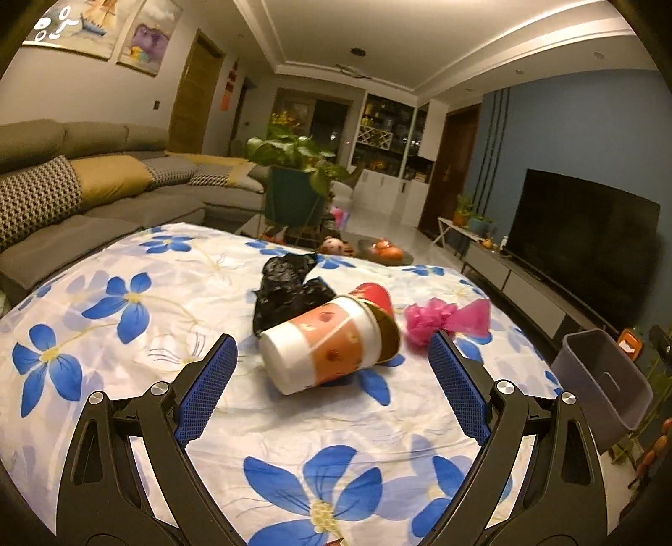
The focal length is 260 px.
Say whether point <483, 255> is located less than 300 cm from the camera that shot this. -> yes
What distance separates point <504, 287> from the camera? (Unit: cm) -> approx. 171.3 cm
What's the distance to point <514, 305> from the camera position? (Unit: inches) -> approx. 61.6 in
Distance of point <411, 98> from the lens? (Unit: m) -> approx. 4.052 m
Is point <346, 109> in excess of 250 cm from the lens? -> yes
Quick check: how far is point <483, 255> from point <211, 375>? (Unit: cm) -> approx. 241.5 cm
